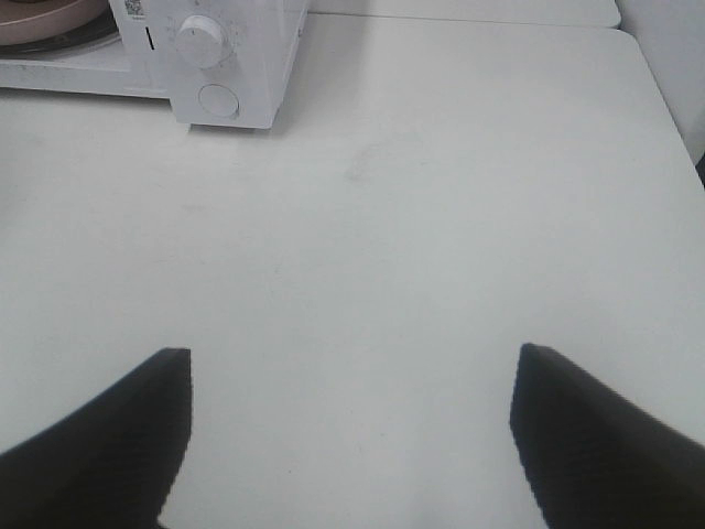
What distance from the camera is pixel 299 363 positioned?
366 millimetres

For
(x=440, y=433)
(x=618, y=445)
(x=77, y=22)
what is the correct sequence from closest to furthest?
(x=618, y=445)
(x=440, y=433)
(x=77, y=22)

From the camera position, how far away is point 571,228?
445 millimetres

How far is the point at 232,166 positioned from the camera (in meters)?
0.490

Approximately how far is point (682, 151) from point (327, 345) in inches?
14.89

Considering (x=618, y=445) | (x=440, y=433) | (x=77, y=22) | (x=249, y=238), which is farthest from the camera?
(x=77, y=22)

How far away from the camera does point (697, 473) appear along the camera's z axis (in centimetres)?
7.1

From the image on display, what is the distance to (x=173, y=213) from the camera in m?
0.454

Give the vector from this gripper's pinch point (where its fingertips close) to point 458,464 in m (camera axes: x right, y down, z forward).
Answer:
(0.062, 0.098, 0.203)

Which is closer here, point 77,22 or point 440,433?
point 440,433

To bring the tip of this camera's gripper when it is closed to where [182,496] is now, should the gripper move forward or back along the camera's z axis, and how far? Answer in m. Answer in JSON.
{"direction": "forward", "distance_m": 0.191}

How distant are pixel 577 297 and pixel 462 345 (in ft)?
0.320

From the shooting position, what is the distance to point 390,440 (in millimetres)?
333

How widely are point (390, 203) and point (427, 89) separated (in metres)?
0.164

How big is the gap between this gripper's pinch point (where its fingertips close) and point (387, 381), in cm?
24.5

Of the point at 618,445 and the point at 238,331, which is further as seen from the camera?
the point at 238,331

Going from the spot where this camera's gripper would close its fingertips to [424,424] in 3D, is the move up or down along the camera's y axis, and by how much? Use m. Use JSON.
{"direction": "down", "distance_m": 0.081}

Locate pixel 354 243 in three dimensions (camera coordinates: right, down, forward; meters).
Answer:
(0.001, 0.000, 0.433)

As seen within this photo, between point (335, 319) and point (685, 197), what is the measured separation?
318 mm

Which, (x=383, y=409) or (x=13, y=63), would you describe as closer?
(x=383, y=409)

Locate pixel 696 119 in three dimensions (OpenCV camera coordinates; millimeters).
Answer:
(316, -113, 510)

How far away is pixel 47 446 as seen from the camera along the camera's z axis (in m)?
0.078

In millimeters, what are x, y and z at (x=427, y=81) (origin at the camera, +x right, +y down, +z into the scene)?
(78, -167, 569)

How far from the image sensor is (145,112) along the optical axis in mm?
535

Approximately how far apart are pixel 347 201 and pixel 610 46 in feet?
1.237

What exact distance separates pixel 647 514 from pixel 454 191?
0.408m

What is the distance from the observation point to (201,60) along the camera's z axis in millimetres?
436
